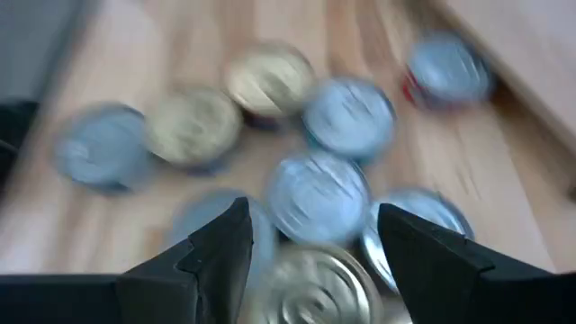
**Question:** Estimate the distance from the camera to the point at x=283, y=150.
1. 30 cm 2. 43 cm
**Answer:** 1.

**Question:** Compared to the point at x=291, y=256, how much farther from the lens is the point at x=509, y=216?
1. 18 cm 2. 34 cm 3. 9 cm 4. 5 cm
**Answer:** 4.

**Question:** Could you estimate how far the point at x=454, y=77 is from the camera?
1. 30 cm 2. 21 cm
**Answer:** 1.

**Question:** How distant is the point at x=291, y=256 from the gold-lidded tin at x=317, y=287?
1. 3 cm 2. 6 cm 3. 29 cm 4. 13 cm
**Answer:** 1.

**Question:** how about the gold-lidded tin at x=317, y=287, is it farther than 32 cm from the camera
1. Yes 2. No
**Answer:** 2.

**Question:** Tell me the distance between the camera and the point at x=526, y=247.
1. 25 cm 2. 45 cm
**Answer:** 1.

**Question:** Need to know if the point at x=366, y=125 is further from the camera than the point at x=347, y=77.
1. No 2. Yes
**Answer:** 1.

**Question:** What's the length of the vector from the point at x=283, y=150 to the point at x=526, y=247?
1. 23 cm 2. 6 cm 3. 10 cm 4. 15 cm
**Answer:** 1.

